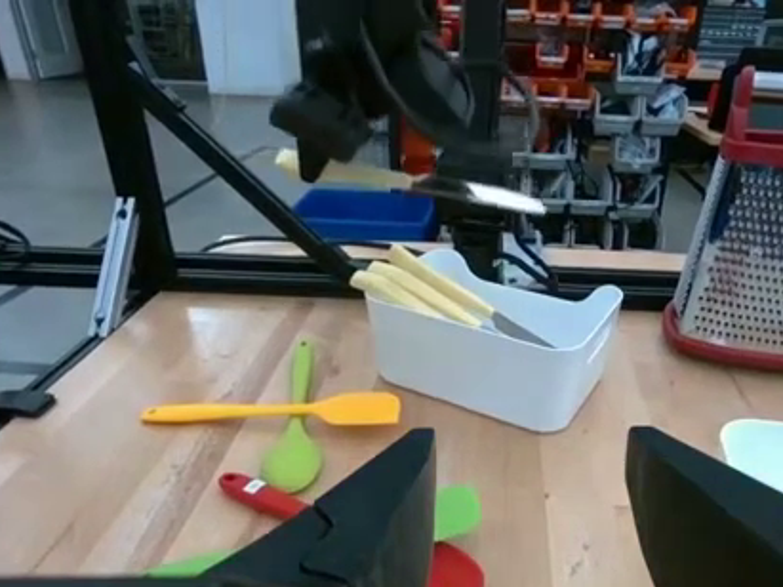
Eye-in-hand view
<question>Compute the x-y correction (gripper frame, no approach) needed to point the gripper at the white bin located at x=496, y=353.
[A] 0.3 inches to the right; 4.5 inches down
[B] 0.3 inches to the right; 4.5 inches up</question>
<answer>A</answer>
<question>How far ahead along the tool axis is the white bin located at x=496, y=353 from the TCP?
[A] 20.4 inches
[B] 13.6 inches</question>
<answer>B</answer>
